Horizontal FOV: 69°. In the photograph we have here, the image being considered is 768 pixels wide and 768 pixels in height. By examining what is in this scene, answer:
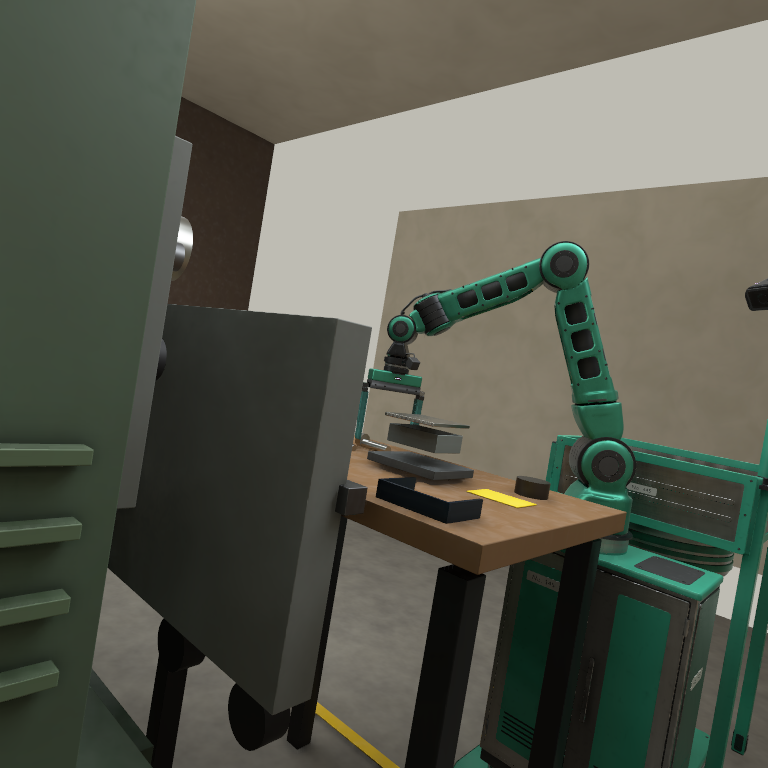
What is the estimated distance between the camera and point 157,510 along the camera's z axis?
102.2 centimetres

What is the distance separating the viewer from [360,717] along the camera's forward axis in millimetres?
1757

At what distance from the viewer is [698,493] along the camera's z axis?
1255 mm

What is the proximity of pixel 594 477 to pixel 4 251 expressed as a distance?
44.52 inches

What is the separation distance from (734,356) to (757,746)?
3.46 meters

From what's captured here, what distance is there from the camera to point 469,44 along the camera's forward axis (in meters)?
3.49

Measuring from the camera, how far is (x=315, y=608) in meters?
0.79

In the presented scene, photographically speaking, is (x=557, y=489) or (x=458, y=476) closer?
(x=458, y=476)

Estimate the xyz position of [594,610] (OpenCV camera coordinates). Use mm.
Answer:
(443, 476, 1170)

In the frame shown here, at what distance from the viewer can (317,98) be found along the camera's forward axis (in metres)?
4.54

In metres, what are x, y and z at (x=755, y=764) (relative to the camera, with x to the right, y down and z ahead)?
(1.240, 1.270, 1.856)

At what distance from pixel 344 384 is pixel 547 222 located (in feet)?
18.63

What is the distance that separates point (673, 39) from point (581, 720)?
3.51 metres

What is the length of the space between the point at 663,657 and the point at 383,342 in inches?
249.08

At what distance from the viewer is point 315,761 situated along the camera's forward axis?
1531mm

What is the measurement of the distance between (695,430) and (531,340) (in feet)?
5.87

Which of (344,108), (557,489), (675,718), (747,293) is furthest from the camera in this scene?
(344,108)

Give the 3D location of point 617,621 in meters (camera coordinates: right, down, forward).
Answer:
(0.477, 0.485, 1.136)

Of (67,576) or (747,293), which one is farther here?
(747,293)

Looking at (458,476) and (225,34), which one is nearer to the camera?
(458,476)

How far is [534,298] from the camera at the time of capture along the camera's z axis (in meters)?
5.90

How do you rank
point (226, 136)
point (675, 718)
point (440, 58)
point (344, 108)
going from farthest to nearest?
point (226, 136) > point (344, 108) > point (440, 58) > point (675, 718)

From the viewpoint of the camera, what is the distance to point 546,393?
5.71 meters
